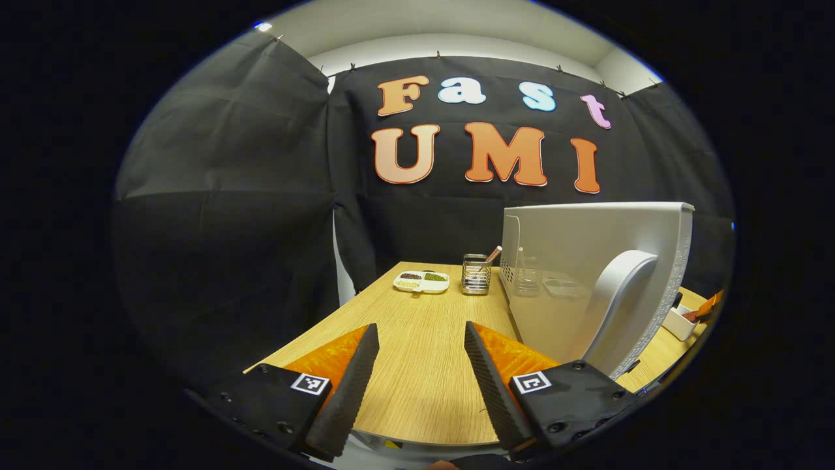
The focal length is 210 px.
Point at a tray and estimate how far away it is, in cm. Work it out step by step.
Pixel: (427, 286)
Edges: (393, 279), (449, 284)
Size in pixels = √((449 − 393)² + (284 − 279)²) = 56 px
Real size ≈ 16.6 cm
Depth = focal length × real size ÷ size in pixels = 210 × 16.6 ÷ 56 = 62.3 cm
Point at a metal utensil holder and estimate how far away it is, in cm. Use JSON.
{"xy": [477, 269], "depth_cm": 55.5}
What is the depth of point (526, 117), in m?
0.723
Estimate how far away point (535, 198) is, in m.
0.795
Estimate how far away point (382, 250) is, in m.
1.042
